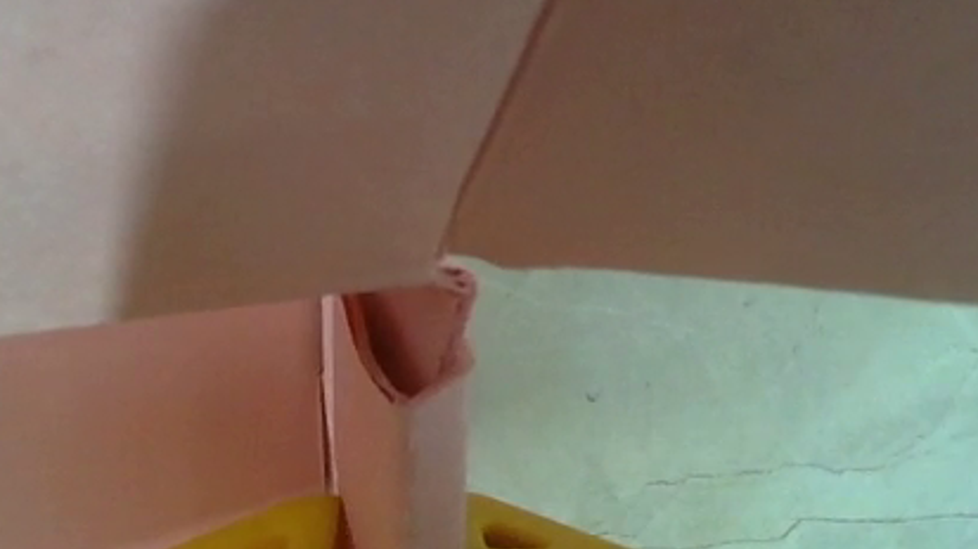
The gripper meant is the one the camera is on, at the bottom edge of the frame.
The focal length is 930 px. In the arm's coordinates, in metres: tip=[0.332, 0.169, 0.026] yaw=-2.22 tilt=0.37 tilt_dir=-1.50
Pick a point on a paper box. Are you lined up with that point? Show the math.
Paper box: pixel (406, 479)
Going straight down, the gripper lands at: (385, 547)
Error right in the picture ~ -0.004 m
Error up in the picture ~ 0.018 m
Picture right, in the arm's axes = (cos(yaw), sin(yaw)) = (cos(-2.22), sin(-2.22)) = (-0.605, -0.797)
Picture up, in the arm's axes = (-sin(yaw), cos(yaw)) = (0.797, -0.605)
Move = error right * picture right + error up * picture up = -0.004 * (-0.605, -0.797) + 0.018 * (0.797, -0.605) = (0.017, -0.008) m
Target = tip + move = (0.332, 0.169) + (0.017, -0.008) = (0.349, 0.161) m
Length of the move = sqrt(0.017**2 + (-0.008)**2) = 0.019 m
Lined up (within 0.02 m)? 0.019 < 0.02, so yes
